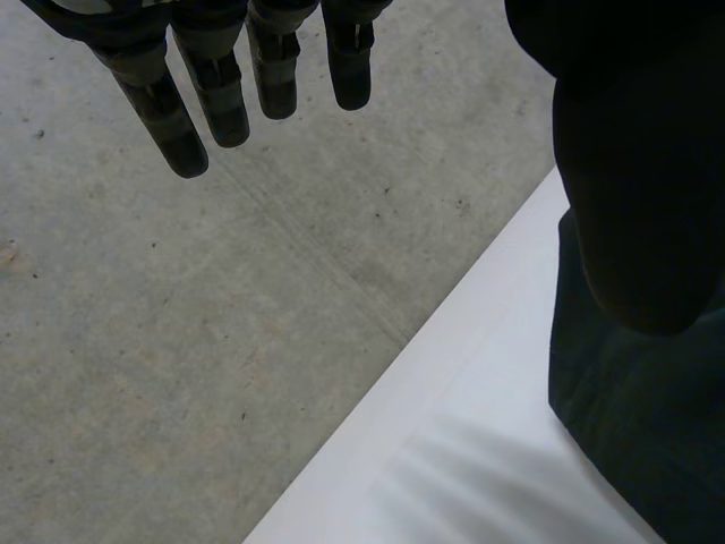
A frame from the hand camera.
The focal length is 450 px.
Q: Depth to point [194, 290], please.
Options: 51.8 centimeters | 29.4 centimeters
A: 51.8 centimeters
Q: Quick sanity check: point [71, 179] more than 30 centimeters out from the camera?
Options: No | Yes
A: Yes
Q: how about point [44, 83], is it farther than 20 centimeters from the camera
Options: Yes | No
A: Yes
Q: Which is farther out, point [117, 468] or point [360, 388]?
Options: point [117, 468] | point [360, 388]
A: point [360, 388]
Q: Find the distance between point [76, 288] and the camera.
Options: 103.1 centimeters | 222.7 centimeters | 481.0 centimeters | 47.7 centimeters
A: 47.7 centimeters
